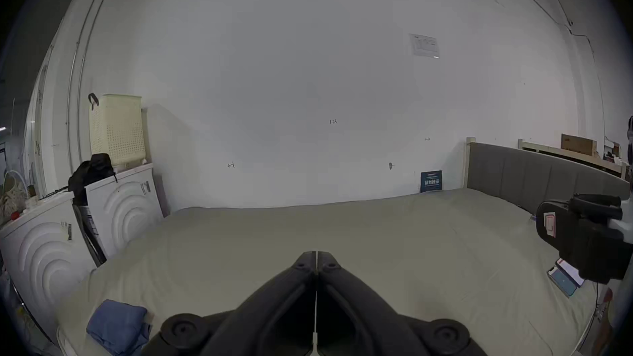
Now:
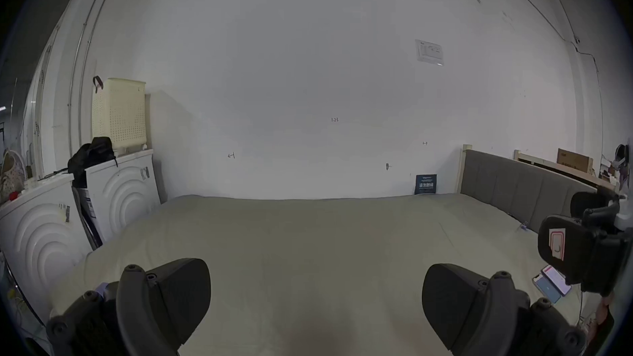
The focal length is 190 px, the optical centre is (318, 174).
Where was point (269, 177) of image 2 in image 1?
[270, 185]
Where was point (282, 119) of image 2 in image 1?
[280, 124]
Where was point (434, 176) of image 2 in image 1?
[439, 173]
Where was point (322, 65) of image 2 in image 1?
[316, 67]
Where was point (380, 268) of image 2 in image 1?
[388, 273]
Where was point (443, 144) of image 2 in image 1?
[446, 139]
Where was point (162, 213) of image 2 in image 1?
[164, 228]
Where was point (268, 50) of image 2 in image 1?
[260, 56]
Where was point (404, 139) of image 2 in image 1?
[406, 137]
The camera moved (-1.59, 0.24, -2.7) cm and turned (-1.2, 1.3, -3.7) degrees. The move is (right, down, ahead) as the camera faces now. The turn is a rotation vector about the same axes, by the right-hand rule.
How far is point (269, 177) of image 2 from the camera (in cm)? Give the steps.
Same point in image 1: (270, 185)
Lens distortion: small
Without the rotation = (270, 185) rotated by (1.2, -1.3, 3.7) degrees = (265, 178)
Disparity in x = 265 - 269 = -4 px, too small to triangulate
Depth: about 113.8 cm
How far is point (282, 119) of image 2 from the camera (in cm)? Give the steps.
Same point in image 1: (280, 124)
Lens distortion: small
Without the rotation = (280, 124) rotated by (1.2, -1.3, 3.7) degrees = (279, 117)
Disparity in x = 279 - 282 = -3 px, too small to triangulate
Depth: about 106.1 cm
